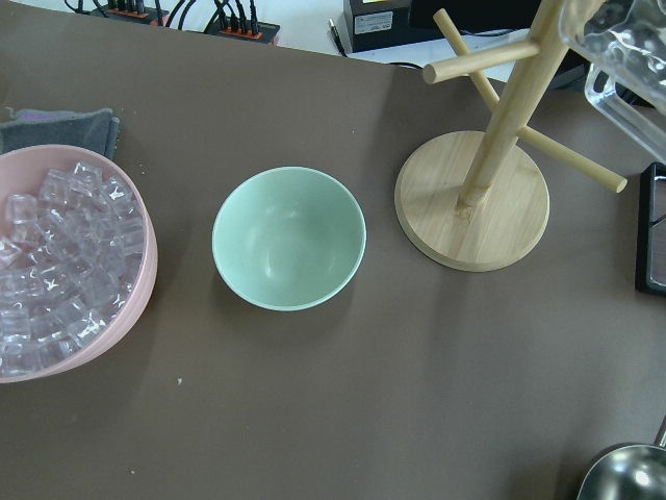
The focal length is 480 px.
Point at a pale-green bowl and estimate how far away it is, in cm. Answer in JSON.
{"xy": [289, 228], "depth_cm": 46.8}
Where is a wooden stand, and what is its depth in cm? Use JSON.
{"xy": [470, 192], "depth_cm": 44.3}
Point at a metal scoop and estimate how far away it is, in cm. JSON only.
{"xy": [630, 473], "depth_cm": 37.1}
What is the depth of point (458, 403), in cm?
41.9
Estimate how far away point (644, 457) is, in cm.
36.7
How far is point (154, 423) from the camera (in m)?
0.423
